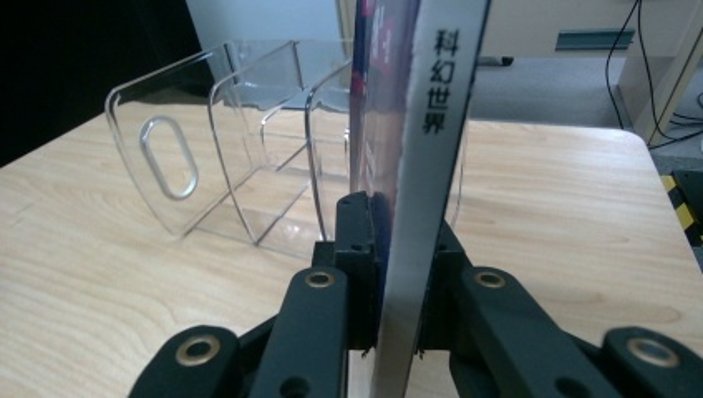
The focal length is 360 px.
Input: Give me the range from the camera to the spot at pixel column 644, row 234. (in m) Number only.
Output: 0.28
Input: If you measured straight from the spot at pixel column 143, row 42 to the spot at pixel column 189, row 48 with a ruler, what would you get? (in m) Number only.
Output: 0.18
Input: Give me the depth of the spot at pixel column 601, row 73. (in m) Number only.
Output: 1.78
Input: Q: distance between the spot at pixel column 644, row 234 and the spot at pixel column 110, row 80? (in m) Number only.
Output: 1.86
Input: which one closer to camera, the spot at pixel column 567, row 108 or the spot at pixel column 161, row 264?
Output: spot at pixel column 161, row 264
